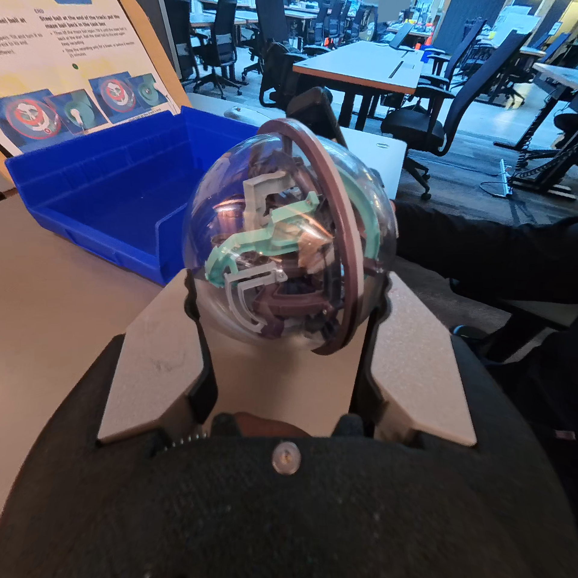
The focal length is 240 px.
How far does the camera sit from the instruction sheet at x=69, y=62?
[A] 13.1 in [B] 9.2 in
[A] 13.1 in
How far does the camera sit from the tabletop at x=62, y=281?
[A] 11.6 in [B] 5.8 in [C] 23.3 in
[A] 11.6 in
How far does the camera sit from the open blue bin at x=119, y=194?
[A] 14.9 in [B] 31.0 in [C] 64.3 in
[A] 14.9 in
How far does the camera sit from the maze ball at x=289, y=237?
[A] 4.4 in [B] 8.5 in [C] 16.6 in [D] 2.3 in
[A] 4.4 in
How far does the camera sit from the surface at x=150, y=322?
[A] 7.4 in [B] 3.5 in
[B] 3.5 in
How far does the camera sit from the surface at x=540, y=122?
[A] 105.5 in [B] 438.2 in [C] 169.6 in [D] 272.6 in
[A] 105.5 in
